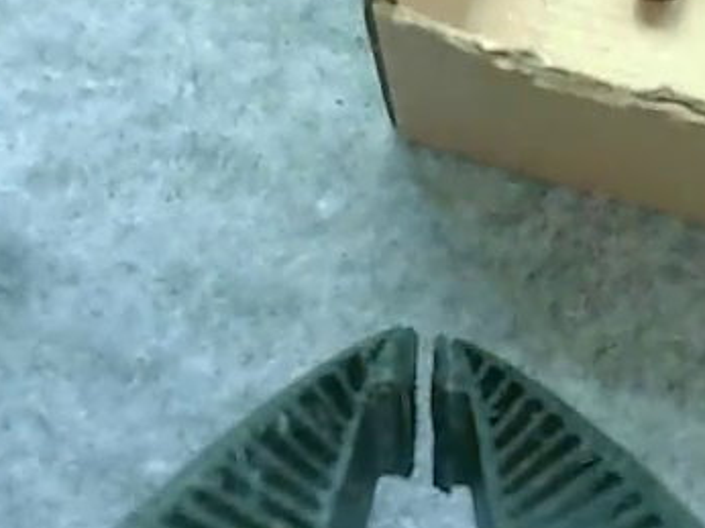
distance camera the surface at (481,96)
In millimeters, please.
The depth is 135 mm.
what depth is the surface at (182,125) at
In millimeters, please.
I'd estimate 177 mm.
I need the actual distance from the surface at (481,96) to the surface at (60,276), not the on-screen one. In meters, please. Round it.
Looks like 0.08 m.
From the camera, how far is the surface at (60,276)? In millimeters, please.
About 172 mm.
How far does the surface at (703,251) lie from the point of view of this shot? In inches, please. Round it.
6 in from the camera.
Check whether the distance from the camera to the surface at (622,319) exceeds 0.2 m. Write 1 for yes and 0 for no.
0
